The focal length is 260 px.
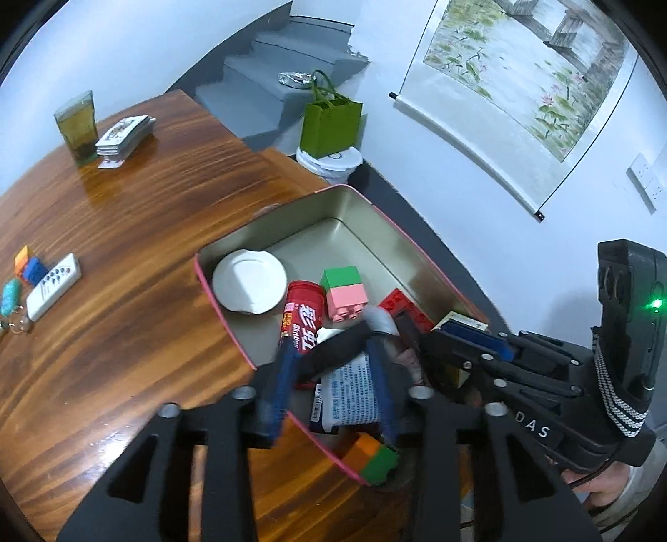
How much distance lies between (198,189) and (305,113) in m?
0.869

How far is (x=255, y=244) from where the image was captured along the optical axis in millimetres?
244

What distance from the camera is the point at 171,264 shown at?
0.235m

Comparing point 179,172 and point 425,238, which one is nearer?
point 179,172

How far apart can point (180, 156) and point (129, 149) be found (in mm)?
116

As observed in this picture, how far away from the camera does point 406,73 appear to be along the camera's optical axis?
77.0 centimetres

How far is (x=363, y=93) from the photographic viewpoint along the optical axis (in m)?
1.042

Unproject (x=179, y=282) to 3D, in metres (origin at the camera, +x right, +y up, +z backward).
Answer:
(-0.151, -0.004, -0.227)

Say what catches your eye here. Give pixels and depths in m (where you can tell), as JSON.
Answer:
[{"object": "teal key fob", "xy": [11, 296]}, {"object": "pink-rimmed metal tin", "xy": [350, 192], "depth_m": 0.262}, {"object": "red candy can", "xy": [302, 321], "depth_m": 0.203}, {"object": "remote", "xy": [54, 288]}, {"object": "white lid", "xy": [250, 282], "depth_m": 0.221}]

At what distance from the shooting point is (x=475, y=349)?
13.4cm

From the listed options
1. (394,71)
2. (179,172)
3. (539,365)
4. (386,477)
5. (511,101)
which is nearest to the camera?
(539,365)

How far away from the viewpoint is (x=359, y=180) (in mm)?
1372

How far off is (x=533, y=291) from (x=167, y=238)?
1.171 m

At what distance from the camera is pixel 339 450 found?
179 mm

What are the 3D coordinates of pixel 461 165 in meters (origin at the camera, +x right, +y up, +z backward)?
(0.537, 0.457, -0.860)

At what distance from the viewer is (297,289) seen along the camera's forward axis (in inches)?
8.68

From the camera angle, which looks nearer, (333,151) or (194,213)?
(194,213)

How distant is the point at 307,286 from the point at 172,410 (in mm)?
167
